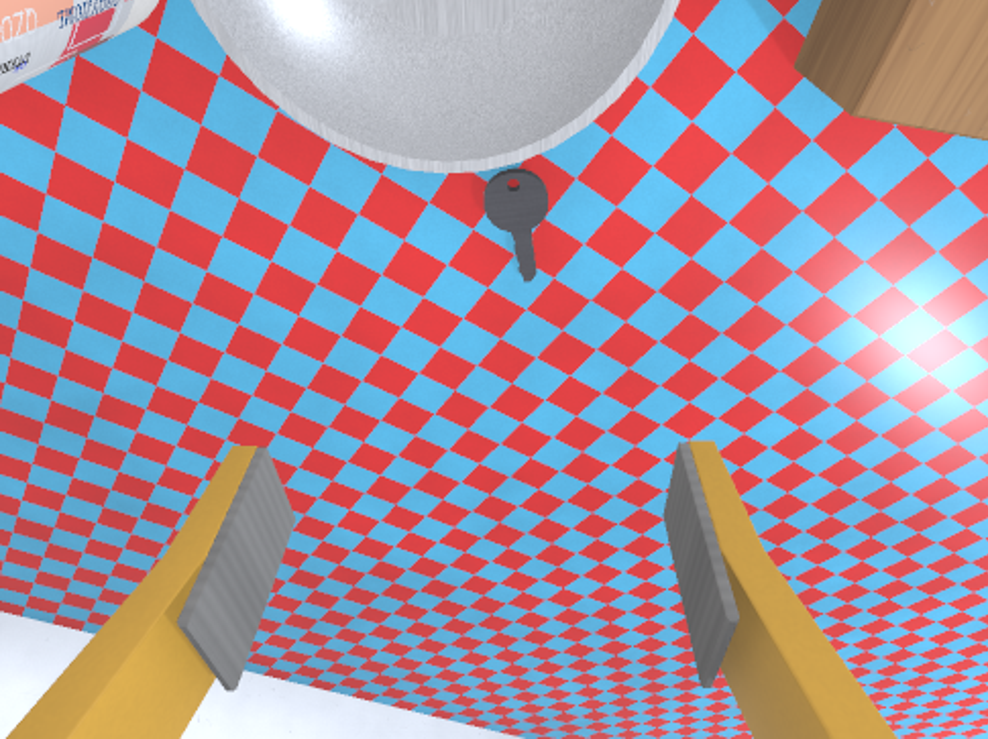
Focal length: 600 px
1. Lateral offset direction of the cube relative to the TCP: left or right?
Right.
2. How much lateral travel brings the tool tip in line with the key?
Right by 8 mm.
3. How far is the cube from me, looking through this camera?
122 mm.
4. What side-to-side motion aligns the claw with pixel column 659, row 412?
Right by 64 mm.
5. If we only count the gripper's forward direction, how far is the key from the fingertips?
97 mm.
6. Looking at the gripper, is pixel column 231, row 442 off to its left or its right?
Left.
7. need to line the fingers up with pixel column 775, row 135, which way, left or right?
Right.
